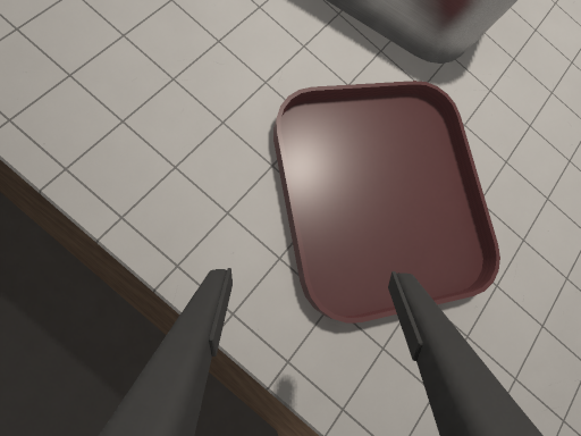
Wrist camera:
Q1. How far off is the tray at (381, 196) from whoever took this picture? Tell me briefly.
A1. 24.2 cm or so.

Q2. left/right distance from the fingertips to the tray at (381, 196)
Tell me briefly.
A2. 5.9 cm right, approximately.

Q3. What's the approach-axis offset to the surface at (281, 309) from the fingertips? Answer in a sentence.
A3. It's 5.8 cm.

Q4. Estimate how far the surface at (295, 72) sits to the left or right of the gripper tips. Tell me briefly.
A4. Estimate: 0.6 cm left.

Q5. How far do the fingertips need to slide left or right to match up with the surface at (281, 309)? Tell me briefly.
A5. For the surface at (281, 309): 1.4 cm left.

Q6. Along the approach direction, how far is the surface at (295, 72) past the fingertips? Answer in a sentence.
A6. The surface at (295, 72) is 18.3 cm ahead.

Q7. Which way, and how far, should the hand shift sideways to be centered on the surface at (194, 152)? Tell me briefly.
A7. 7.6 cm left, more or less.

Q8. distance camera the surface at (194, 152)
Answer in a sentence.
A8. It's about 22.5 cm away.

